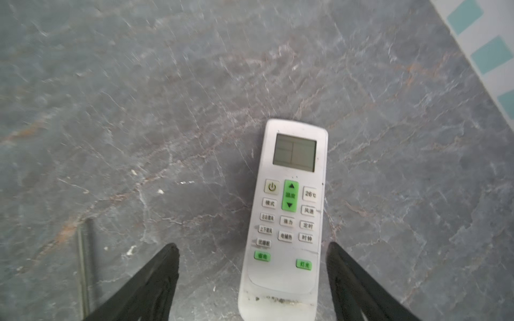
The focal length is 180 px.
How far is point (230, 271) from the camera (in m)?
0.144
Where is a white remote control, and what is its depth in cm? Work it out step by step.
Pixel: (281, 265)
Endpoints: (250, 219), (322, 225)
Apparent span = √((322 − 250)² + (225 − 219)²) = 72 px
True span ≈ 5.5 cm
Depth = focal length × true span / apparent span = 180 × 5.5 / 72 = 13.8 cm
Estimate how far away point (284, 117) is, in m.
0.178
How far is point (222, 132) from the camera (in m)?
0.172
